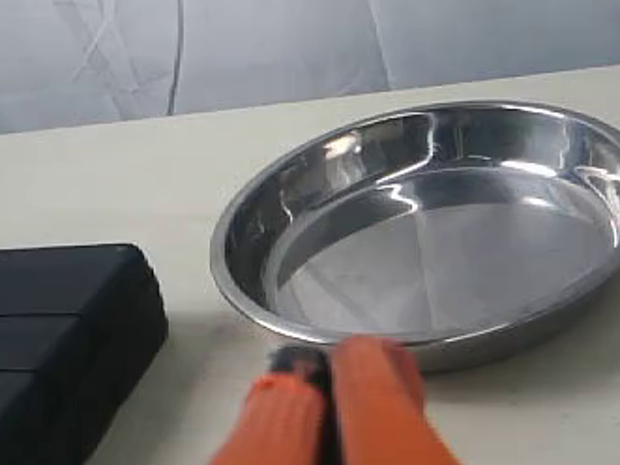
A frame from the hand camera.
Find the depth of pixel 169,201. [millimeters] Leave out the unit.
641
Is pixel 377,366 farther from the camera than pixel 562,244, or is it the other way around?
pixel 562,244
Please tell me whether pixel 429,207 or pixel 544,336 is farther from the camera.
pixel 429,207
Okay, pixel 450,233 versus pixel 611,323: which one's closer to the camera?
pixel 611,323
